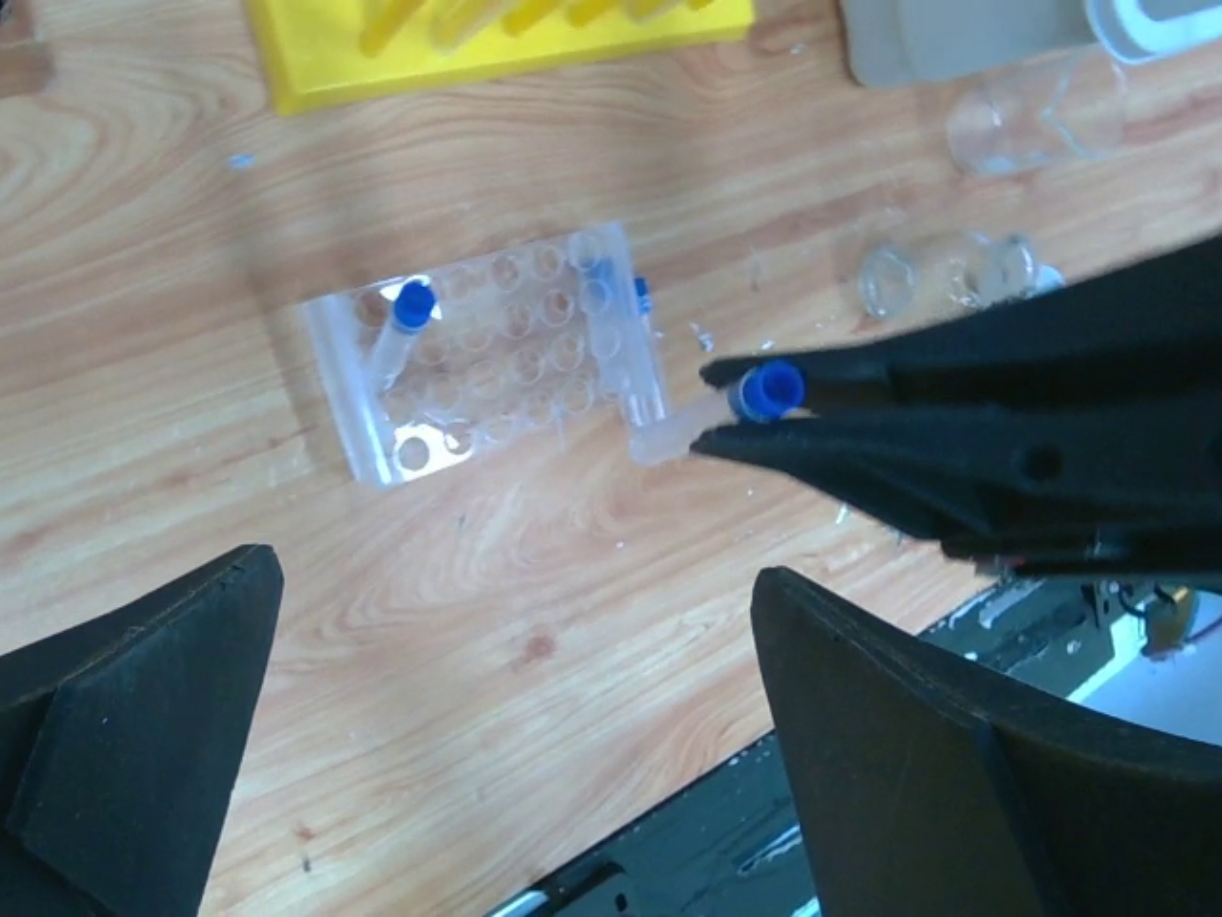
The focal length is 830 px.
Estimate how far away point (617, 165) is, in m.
0.38
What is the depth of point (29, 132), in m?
0.28
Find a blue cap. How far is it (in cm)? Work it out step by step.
Location: (772, 383)
Edge pixels: (736, 408), (801, 376)
Size in pixels = √((801 - 736)² + (408 - 376)²) = 72 px
True size ≈ 1.7 cm
Depth = focal length × true size / size in pixels = 830 × 1.7 / 72 = 19.6 cm
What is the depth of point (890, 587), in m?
0.50
